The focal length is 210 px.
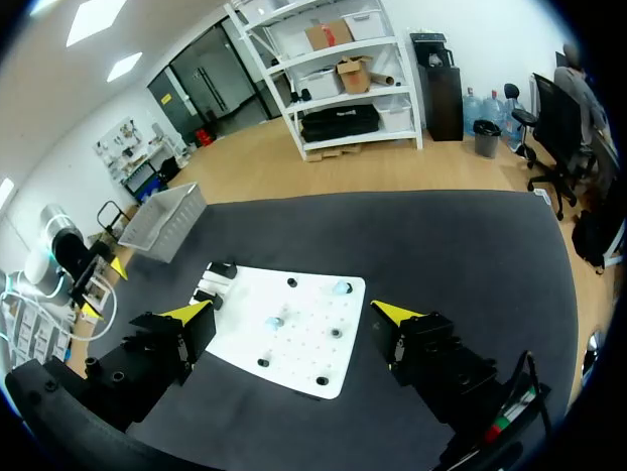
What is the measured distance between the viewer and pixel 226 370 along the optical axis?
0.804ft

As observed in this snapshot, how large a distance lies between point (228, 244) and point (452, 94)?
6.312ft

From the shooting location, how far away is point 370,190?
1490 mm

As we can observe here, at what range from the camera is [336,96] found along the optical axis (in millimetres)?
1430

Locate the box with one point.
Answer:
[164,220]

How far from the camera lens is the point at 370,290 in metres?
0.266

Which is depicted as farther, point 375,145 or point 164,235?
point 375,145

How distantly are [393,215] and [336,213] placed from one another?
0.335 ft

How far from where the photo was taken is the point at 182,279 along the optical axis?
1.314 ft

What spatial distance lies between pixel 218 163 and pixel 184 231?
289.4cm

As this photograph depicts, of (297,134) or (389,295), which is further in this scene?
(297,134)

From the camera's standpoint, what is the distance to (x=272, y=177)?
205.4 cm

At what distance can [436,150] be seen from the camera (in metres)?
1.506

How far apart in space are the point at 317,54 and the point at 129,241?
1678 mm

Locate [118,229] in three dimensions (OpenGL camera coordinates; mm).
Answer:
(-3221, 78, -2440)

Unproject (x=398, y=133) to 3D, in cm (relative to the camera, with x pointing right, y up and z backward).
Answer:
(73.7, 85.7, -156.9)

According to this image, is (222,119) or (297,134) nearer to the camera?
(297,134)

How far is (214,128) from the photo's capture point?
3.744 metres
